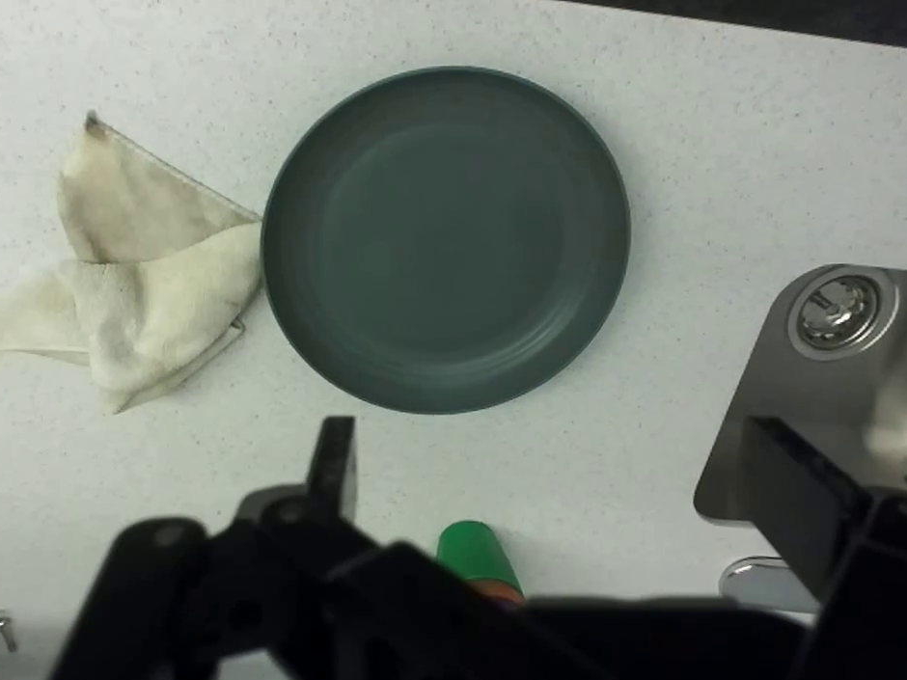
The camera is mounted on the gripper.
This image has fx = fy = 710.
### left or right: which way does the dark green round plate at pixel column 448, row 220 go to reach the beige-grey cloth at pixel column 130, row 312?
Left

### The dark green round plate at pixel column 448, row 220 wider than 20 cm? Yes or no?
Yes

